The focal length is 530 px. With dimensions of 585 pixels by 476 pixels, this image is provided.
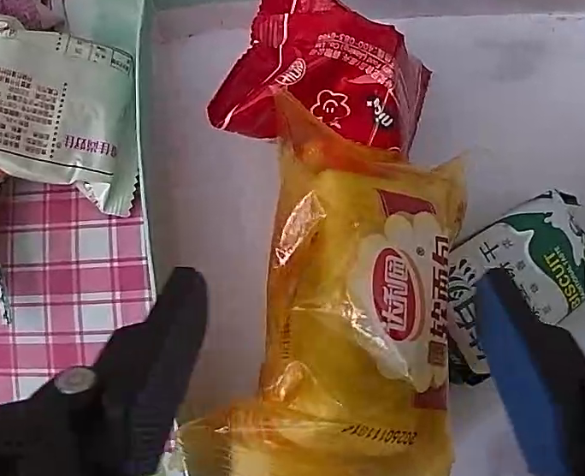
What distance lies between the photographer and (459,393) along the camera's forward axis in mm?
175

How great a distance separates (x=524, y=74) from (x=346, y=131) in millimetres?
111

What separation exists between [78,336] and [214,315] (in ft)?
0.162

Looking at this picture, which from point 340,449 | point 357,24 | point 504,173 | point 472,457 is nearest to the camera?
point 340,449

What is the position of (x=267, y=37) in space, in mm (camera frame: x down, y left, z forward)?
(-61, 8, 153)

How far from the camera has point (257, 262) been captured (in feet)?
0.593

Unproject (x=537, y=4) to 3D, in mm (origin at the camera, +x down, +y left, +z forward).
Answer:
(-108, -117, 213)

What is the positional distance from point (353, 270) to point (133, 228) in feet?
0.322

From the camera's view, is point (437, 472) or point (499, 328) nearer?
point (499, 328)

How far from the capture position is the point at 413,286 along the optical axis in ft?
0.375

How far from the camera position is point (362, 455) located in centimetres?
11.6

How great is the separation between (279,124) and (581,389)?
0.103m

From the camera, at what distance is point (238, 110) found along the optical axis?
0.145m

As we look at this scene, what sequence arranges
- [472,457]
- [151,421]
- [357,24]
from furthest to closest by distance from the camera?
[472,457]
[357,24]
[151,421]

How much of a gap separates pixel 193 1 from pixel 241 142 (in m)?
0.057

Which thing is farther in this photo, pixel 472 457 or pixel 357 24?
pixel 472 457

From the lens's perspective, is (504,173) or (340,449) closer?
(340,449)

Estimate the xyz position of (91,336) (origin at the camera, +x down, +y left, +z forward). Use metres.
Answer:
(0.036, 0.070, 0.172)

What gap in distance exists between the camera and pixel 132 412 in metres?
0.078

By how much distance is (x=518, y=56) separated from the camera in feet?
0.693

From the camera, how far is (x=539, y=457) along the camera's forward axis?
0.247ft

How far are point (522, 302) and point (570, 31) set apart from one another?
188mm

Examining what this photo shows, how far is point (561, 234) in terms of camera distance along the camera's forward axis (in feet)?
0.533
